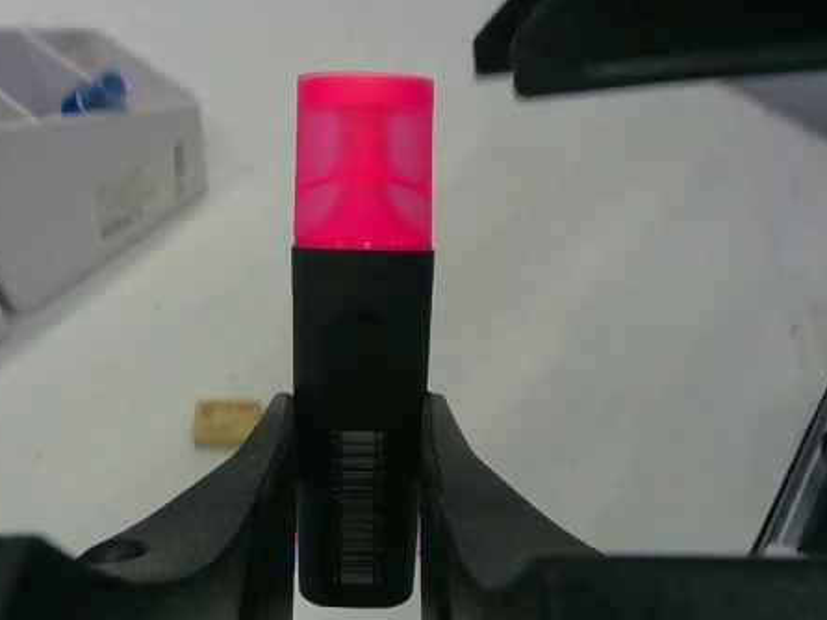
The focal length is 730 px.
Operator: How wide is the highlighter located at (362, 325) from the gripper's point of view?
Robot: 2.4 centimetres.
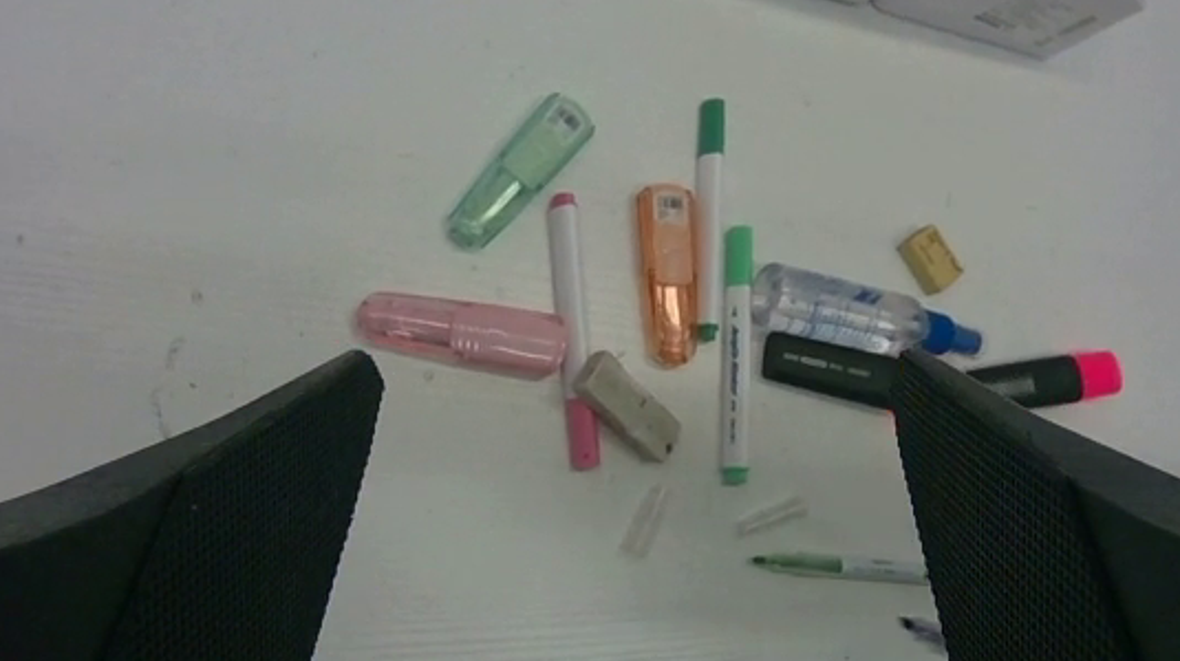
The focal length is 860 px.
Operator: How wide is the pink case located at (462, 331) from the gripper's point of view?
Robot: 2.4 centimetres.
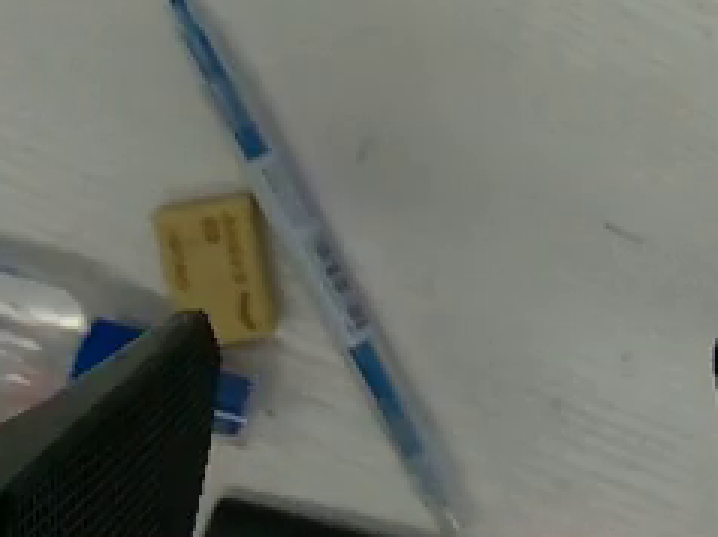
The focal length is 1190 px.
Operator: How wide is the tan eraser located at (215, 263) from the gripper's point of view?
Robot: 2.3 centimetres.
